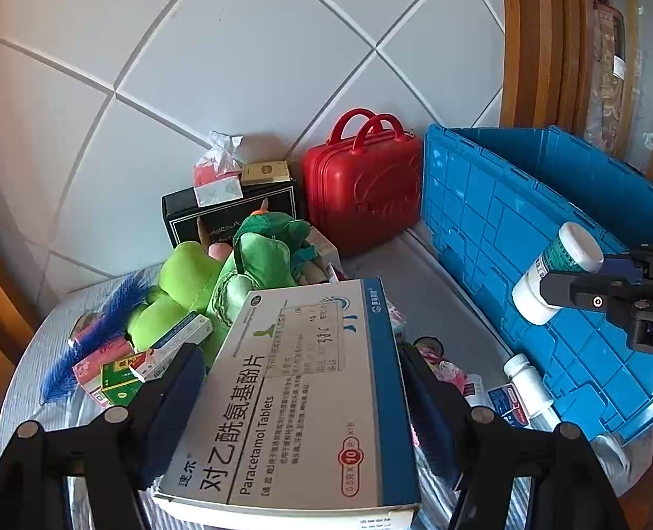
1. From where this photo was taken, how far away is pixel (246, 456) (cm)? Roughly is fine. Write numbers in words.
eight centimetres
2. I'm checking: pixel (282, 413) further than 5.1 centimetres from the camera? Answer yes or no.
yes
3. I'd like the distance from the camera to the blue feather brush seen at (100, 330). In cm, please. Roughly is fine. Write numbers in words.
forty-four centimetres
4. What's the camera's distance to the small white bottle seen at (524, 380) (cm)? Roughly is fine. Write numbers in words.
forty-three centimetres
5. So how far away from us is pixel (331, 286) in this picture (cm)? Roughly is fine. Write numbers in words.
sixteen centimetres
